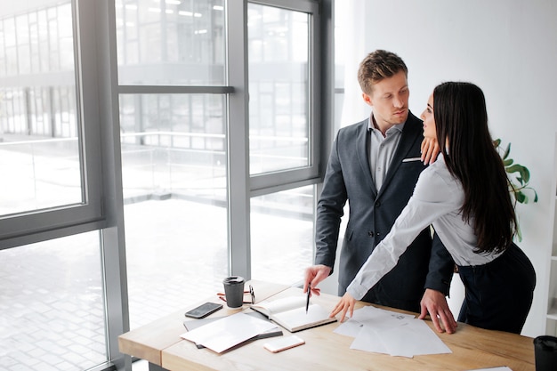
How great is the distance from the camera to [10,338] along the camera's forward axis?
7.89ft

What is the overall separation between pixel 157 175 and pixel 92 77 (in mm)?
640

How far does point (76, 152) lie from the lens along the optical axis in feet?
8.41

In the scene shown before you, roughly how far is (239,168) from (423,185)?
5.22ft

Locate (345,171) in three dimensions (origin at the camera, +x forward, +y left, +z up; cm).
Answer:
(252, -30, 6)

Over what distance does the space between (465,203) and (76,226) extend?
168 cm

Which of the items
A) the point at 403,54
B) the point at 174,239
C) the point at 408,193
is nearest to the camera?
the point at 408,193

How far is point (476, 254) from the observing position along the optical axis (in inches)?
76.5

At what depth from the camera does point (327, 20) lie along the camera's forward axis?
155 inches

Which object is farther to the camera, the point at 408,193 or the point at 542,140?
the point at 542,140

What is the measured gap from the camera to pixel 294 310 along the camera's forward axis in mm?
2031

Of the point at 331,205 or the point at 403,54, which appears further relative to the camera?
the point at 403,54

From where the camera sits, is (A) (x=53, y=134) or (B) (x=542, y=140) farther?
(B) (x=542, y=140)

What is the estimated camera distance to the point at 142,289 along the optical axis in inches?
115

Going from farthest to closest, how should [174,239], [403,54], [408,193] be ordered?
[403,54] → [174,239] → [408,193]

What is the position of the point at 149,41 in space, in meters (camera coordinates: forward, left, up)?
(2.82, 0.65, 0.72)

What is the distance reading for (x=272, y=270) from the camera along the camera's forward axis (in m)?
3.84

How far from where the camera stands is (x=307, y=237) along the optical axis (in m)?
4.15

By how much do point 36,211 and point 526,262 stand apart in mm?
1978

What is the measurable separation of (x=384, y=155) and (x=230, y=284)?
35.1 inches

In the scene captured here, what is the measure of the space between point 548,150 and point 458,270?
1.95 m

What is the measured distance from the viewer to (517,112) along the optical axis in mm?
3688

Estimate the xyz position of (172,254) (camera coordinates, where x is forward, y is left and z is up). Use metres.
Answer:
(3.09, 0.58, -0.38)
